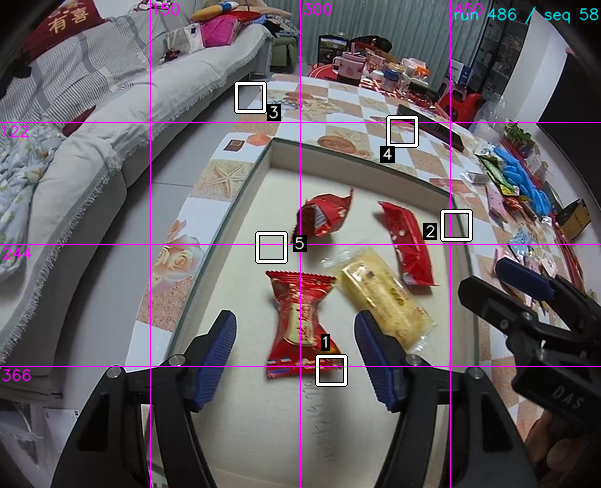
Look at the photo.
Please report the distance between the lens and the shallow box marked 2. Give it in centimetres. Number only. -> 19.3
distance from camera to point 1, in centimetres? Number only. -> 14.0
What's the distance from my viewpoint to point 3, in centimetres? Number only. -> 145.0
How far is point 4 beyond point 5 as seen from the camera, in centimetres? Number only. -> 14.7
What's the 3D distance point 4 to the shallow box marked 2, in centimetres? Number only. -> 23.5
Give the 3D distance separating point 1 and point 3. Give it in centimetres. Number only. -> 188.6
